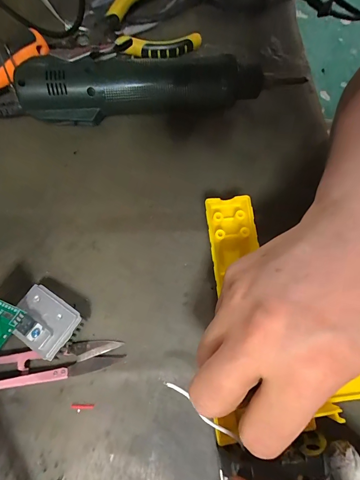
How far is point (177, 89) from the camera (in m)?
0.218
